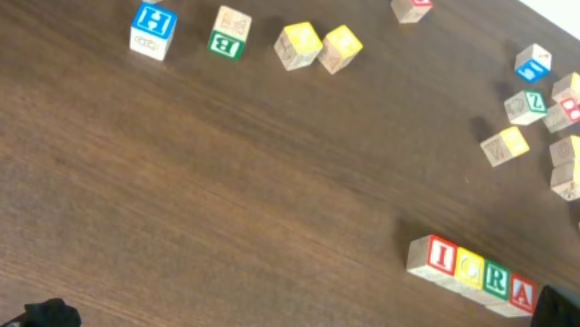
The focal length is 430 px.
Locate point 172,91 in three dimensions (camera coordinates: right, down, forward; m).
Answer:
(-0.100, -0.061, 0.369)

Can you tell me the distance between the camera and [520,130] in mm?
525

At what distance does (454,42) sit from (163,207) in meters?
0.41

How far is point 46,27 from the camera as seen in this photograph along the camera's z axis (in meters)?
0.35

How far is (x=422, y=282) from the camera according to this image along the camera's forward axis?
39.1 centimetres

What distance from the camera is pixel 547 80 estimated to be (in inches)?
22.98

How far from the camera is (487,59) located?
55.0cm

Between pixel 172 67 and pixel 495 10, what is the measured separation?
0.46 metres

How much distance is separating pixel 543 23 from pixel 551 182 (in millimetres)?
269

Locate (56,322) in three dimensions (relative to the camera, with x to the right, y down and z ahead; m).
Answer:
(-0.045, 0.031, 0.083)

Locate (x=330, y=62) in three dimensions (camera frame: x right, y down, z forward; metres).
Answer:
(0.040, -0.101, 0.433)

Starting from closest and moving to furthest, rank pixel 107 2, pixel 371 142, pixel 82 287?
1. pixel 82 287
2. pixel 107 2
3. pixel 371 142

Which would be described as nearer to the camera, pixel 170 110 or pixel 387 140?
pixel 170 110

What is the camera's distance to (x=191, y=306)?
0.31 meters

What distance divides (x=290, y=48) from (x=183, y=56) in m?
0.10

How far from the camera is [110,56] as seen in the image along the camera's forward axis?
35.9cm

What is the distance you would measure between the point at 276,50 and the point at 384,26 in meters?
0.15

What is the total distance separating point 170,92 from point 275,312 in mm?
200

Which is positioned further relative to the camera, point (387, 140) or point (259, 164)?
point (387, 140)

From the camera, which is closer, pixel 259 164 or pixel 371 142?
pixel 259 164

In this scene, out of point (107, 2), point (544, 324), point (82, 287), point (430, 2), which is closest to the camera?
point (544, 324)

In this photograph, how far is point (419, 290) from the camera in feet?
1.27

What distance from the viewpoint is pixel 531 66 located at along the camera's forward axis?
0.55m
